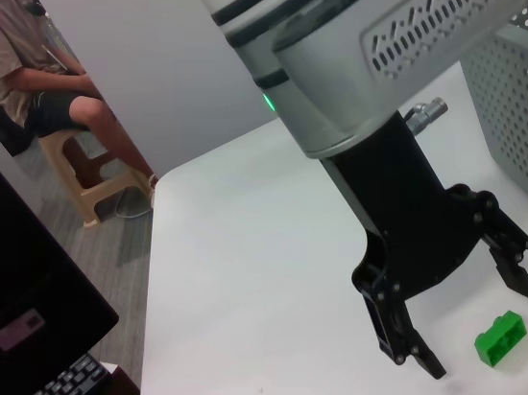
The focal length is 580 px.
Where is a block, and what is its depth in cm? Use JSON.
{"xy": [499, 338], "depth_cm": 34.1}
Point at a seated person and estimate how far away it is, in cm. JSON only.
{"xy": [48, 79], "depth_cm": 215.3}
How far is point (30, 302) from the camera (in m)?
0.633
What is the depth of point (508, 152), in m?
0.429
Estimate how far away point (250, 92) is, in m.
0.816
